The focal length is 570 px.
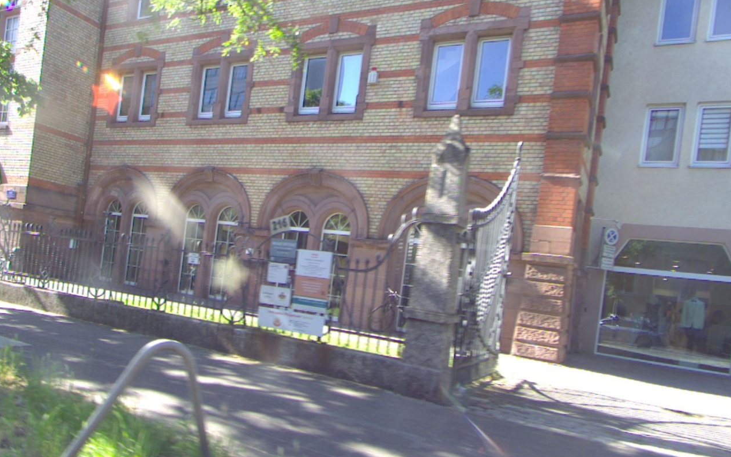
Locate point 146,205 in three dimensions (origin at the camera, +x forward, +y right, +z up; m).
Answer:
(16.83, -6.68, 0.71)

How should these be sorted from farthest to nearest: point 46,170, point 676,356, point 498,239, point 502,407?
point 46,170 > point 676,356 > point 498,239 > point 502,407

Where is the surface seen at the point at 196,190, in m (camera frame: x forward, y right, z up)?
(16.11, -4.88, 1.08)

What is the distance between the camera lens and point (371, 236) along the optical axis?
13.5 m

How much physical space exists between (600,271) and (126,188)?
14.0 m

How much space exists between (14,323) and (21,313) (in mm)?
1192

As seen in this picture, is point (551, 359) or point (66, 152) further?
point (66, 152)

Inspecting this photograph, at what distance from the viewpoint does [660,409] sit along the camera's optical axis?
8.23m

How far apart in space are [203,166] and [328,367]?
1049cm

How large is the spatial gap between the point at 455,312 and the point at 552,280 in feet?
18.3

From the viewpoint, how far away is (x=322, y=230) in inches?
571

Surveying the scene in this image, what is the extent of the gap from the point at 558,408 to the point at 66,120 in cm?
1640

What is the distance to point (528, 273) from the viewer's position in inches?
464

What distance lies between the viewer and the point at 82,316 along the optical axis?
8849mm

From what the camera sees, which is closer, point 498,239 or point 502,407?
point 502,407

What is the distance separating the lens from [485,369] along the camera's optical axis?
27.0 ft

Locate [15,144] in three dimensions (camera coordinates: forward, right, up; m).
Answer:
(16.55, -10.70, 2.51)

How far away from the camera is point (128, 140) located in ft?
56.7

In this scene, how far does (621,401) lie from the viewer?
8.36 metres

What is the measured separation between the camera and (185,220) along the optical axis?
16.4m

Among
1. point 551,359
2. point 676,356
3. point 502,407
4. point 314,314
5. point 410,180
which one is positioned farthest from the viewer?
point 676,356

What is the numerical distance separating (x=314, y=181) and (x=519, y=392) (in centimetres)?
799

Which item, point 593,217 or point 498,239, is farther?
point 593,217
